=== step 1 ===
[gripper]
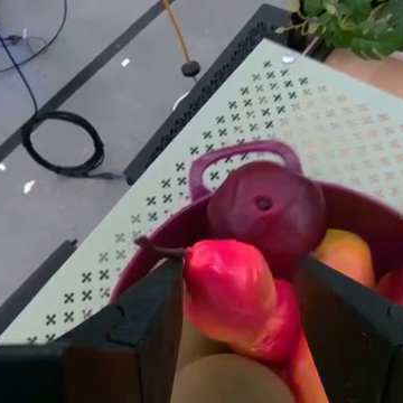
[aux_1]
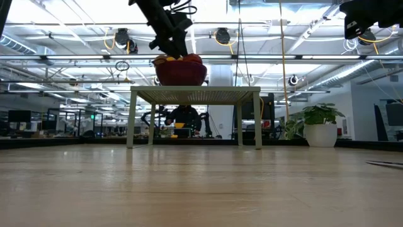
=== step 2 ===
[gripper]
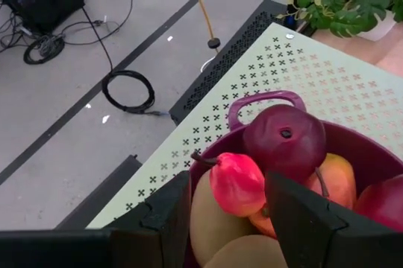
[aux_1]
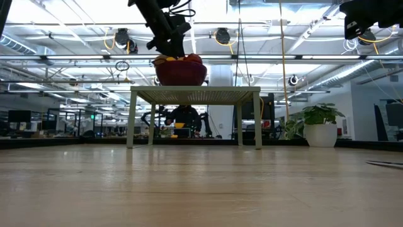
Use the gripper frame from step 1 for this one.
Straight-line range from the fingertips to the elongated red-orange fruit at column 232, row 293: 0.010 m.
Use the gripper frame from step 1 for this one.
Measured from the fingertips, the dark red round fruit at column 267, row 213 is 0.023 m away.
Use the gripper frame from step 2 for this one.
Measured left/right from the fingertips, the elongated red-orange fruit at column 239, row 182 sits 0.005 m right.
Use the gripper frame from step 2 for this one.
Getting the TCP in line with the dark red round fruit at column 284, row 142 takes 0.029 m right and 0.013 m up.
